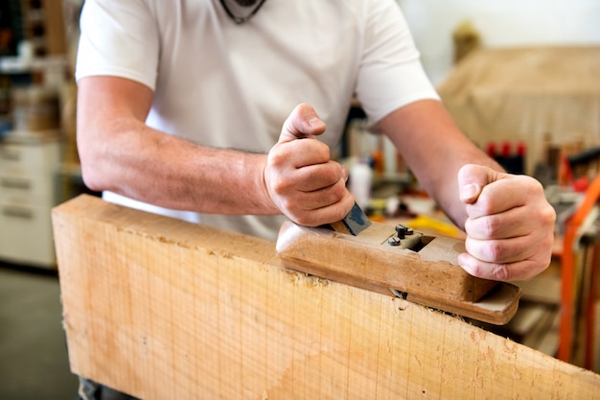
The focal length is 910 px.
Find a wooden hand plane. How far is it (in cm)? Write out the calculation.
Location: (396, 266)
Edges: (279, 233), (517, 300)
Size in pixels = sqrt((517 - 279)^2 + (300 - 233)^2) = 247 px
True size ≈ 23.5 cm
Distance = focal length * true size / size in pixels = 910 * 23.5 / 247 = 86.6 cm
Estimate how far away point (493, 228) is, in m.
0.837
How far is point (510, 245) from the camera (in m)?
0.847
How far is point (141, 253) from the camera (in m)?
0.990
